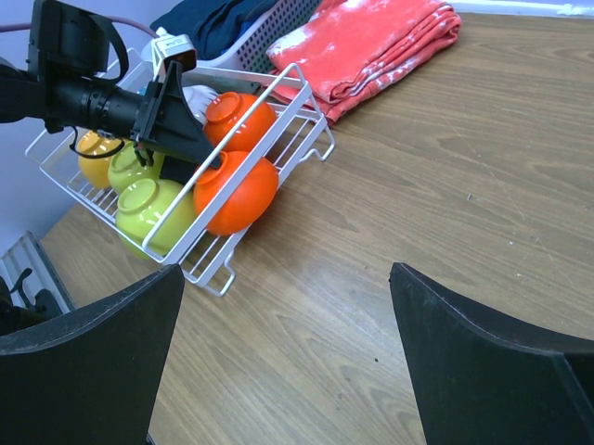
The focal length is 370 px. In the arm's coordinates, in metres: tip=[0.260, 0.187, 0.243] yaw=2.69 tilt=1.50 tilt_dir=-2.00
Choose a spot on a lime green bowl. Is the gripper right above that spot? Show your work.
Lime green bowl: pixel (147, 198)
Where the gripper would land: (390, 386)
Gap right in the image ≈ -0.231 m
Gap up in the image ≈ 0.203 m
Image right, in the arm's axes = (cos(yaw), sin(yaw)) = (cos(2.69), sin(2.69)) = (-0.900, 0.436)
Image up, in the arm's axes = (-sin(yaw), cos(yaw)) = (-0.436, -0.900)
Move = gap right * image right + gap up * image up = -0.231 * (-0.900, 0.436) + 0.203 * (-0.436, -0.900) = (0.119, -0.283) m
Goal = tip + move = (0.260, 0.187) + (0.119, -0.283) = (0.379, -0.096) m
Length of the move = sqrt(0.119^2 + (-0.283)^2) = 0.307 m
Lined up (within 0.02 m)? 0.307 >= 0.02, so no
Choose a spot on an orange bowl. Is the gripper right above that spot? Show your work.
Orange bowl: pixel (254, 194)
Where the gripper would land: (390, 386)
Gap right in the image ≈ -0.103 m
Gap up in the image ≈ 0.189 m
Image right, in the arm's axes = (cos(yaw), sin(yaw)) = (cos(2.69), sin(2.69)) = (-0.900, 0.436)
Image up, in the arm's axes = (-sin(yaw), cos(yaw)) = (-0.436, -0.900)
Move = gap right * image right + gap up * image up = -0.103 * (-0.900, 0.436) + 0.189 * (-0.436, -0.900) = (0.010, -0.215) m
Goal = tip + move = (0.260, 0.187) + (0.010, -0.215) = (0.270, -0.028) m
Length of the move = sqrt(0.010^2 + (-0.215)^2) = 0.215 m
Lined up (within 0.02 m)? 0.215 >= 0.02, so no
